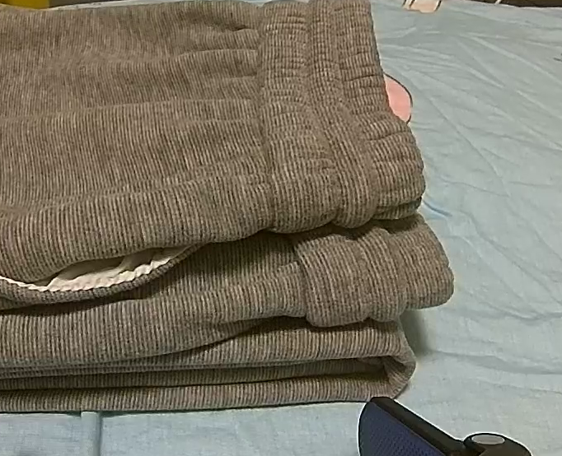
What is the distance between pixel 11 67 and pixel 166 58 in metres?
0.06

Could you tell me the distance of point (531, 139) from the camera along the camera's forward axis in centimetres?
35.8

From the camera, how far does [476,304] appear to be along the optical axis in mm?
244

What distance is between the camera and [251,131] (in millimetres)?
156

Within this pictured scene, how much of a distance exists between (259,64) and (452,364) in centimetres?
12.6

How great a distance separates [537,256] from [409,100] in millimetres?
140

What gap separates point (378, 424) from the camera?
115 mm

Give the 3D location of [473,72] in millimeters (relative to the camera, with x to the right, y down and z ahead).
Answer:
(142, -112, 424)

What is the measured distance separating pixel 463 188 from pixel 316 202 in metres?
0.19

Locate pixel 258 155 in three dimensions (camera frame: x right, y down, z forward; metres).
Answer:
(-0.005, -0.018, 0.148)

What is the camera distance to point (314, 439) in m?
0.18

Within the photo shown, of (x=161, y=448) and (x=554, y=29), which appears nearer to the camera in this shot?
(x=161, y=448)

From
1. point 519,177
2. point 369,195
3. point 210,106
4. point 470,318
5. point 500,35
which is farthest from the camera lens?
point 500,35

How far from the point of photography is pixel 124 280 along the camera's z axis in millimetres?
135

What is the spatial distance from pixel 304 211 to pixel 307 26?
0.07 meters

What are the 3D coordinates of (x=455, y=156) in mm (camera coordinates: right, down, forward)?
(98, -40, 332)

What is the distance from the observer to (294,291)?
14.5 cm

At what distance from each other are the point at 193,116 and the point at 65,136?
3.9 cm

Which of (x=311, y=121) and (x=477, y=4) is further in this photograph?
(x=477, y=4)

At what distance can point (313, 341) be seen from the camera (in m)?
0.16

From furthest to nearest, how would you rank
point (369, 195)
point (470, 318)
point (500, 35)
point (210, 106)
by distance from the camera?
1. point (500, 35)
2. point (470, 318)
3. point (210, 106)
4. point (369, 195)

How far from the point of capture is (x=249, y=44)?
0.606 feet
